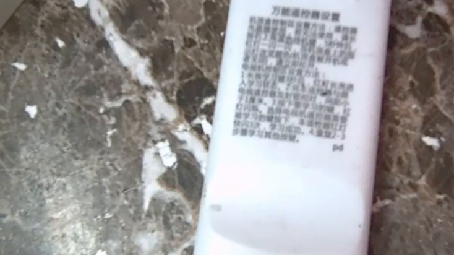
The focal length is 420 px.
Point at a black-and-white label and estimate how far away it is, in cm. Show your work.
Position in the image: (292, 103)
Opposite edges: (288, 141), (305, 9)
Span in pixels = √((305 - 288)² + (141 - 9)²) = 133 px
True span ≈ 3.8 cm
Distance = focal length × true span / span in pixels = 420 × 3.8 / 133 = 12.0 cm
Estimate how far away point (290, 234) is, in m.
0.114
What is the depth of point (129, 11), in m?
0.147
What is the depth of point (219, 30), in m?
0.144
